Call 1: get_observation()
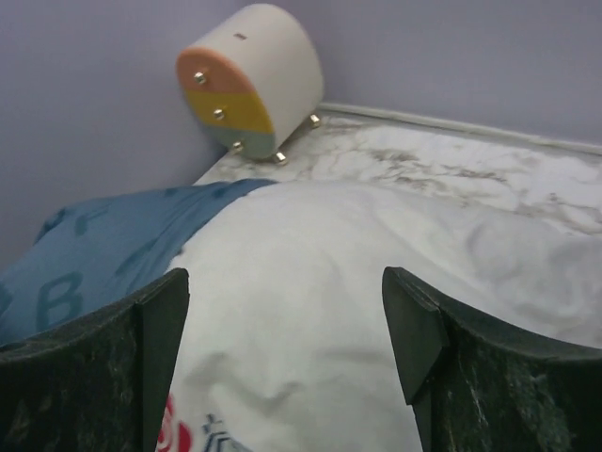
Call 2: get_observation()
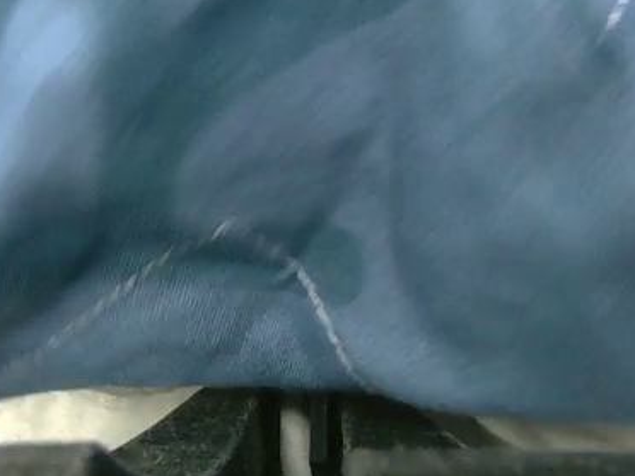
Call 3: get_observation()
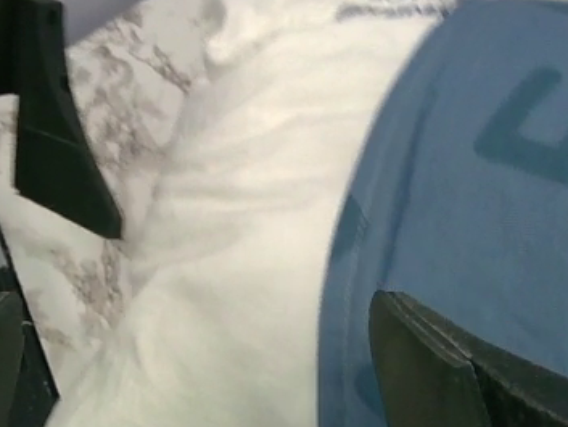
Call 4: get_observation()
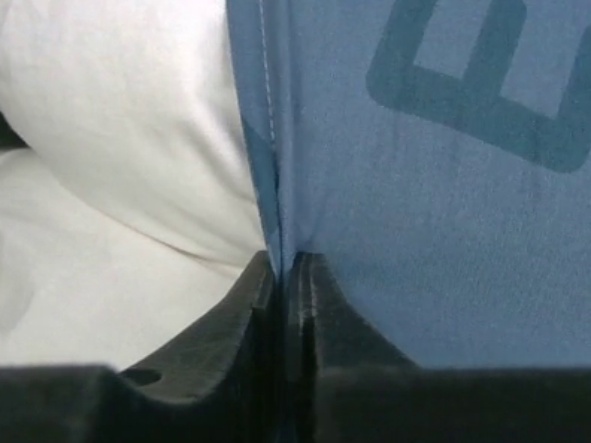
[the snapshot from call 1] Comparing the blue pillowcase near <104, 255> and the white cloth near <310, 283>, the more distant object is the blue pillowcase.
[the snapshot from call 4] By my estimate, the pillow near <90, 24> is 17 centimetres from the camera.
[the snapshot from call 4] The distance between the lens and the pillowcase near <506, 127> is 15 centimetres.
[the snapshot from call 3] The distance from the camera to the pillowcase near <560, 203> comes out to 19 centimetres.
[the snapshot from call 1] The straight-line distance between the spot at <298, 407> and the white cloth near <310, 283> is 7 centimetres.
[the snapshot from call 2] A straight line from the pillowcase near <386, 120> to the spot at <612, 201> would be 3 centimetres long.
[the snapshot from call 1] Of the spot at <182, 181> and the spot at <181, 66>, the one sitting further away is the spot at <182, 181>.
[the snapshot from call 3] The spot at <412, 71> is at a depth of 25 centimetres.
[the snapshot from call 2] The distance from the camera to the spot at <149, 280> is 10 centimetres.
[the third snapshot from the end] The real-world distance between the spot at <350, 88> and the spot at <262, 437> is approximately 5 centimetres.
